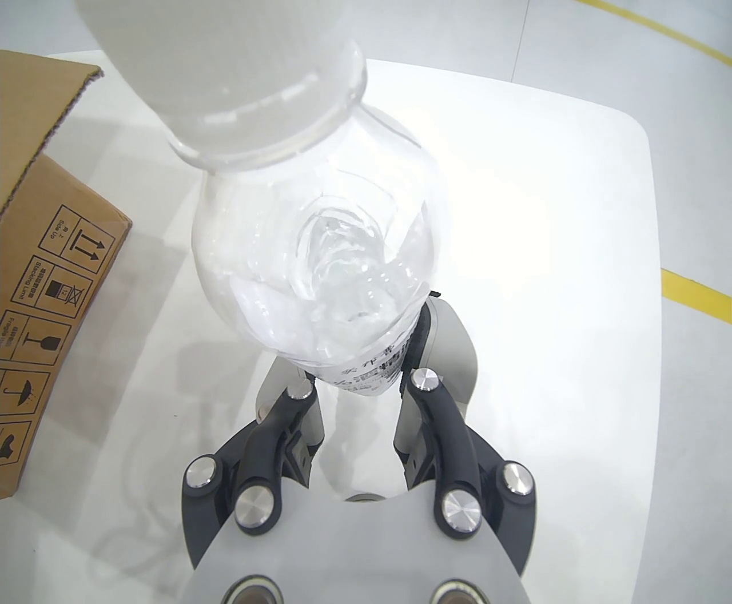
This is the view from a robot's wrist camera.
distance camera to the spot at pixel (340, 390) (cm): 19.0
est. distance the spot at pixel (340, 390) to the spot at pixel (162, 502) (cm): 13.6
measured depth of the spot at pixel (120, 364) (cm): 20.1
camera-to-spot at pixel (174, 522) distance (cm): 17.4
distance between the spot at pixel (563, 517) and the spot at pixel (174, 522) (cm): 24.8
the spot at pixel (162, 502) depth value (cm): 17.7
